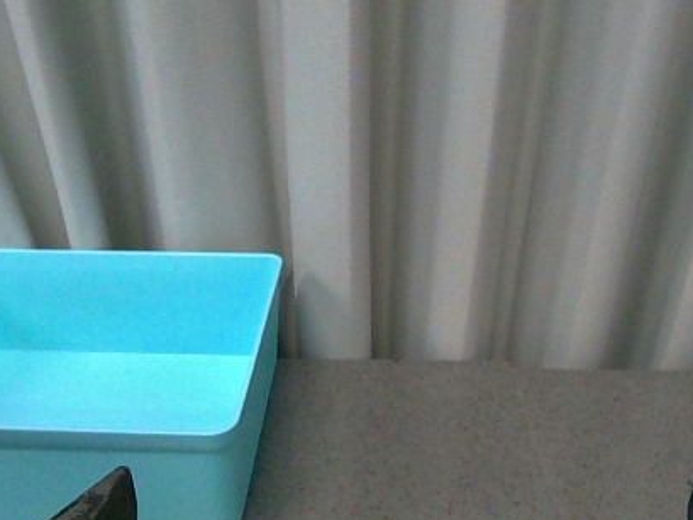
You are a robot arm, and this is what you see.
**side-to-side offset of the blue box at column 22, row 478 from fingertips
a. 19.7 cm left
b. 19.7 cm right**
a

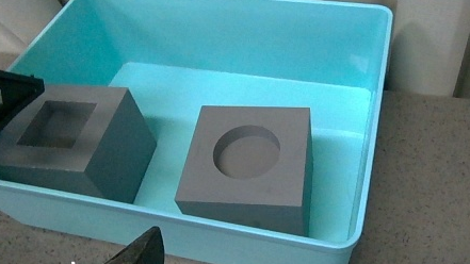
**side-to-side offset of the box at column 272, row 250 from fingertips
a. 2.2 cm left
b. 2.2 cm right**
a

